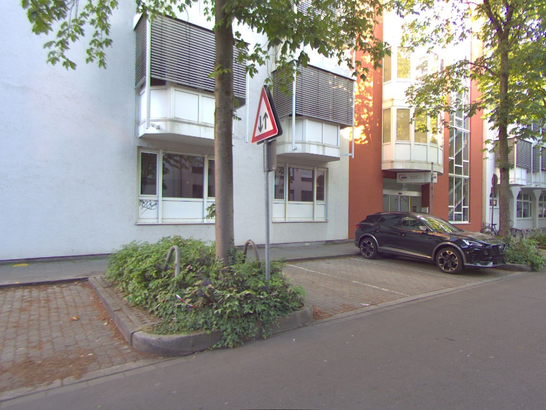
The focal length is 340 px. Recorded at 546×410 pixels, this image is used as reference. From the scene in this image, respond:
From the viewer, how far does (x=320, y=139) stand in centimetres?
1204

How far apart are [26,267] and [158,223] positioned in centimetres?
328

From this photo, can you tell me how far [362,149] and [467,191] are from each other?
1053cm

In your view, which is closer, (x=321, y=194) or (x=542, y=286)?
(x=542, y=286)

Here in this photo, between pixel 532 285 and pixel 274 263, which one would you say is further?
pixel 274 263

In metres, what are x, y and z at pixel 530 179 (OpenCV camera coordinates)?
(19.62, -1.89, 25.09)

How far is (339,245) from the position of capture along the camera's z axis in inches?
506

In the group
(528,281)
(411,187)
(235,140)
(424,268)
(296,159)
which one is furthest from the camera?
(411,187)

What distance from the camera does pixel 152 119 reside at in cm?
901

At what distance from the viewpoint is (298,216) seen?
13.1 m

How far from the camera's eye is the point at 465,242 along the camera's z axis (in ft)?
27.3

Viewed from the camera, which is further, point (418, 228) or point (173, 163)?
point (173, 163)

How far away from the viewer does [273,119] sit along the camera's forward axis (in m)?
4.63

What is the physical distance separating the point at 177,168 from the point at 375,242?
8.58 m

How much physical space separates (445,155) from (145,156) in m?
16.7

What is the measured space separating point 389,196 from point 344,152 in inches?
366

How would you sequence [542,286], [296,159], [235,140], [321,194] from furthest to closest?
[321,194], [296,159], [235,140], [542,286]

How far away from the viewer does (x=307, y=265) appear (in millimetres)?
9010

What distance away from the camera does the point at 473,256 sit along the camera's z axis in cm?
841

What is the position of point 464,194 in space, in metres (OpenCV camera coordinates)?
(12.51, -0.64, 21.56)

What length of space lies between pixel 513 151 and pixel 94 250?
25.2 meters

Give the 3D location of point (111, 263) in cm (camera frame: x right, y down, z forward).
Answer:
(-296, 104, 622)

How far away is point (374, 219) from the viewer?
35.9 ft
